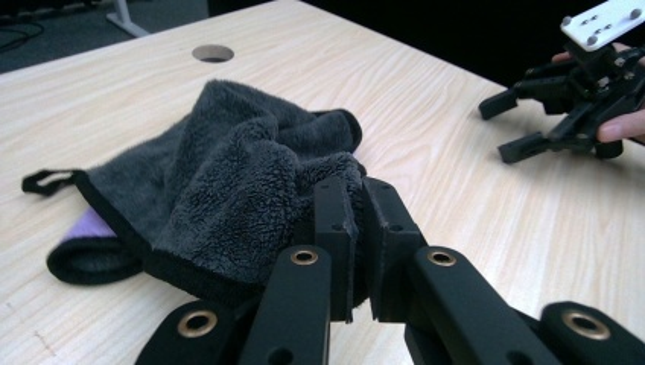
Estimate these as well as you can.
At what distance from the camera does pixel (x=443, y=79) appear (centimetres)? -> 46 cm
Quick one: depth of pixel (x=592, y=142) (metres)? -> 0.30 m
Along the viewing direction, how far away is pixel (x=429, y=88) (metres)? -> 0.43 m
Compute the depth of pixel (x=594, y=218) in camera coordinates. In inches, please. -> 12 in
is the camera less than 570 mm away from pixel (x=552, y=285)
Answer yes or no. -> yes
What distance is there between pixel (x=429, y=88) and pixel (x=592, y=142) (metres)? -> 0.19 m
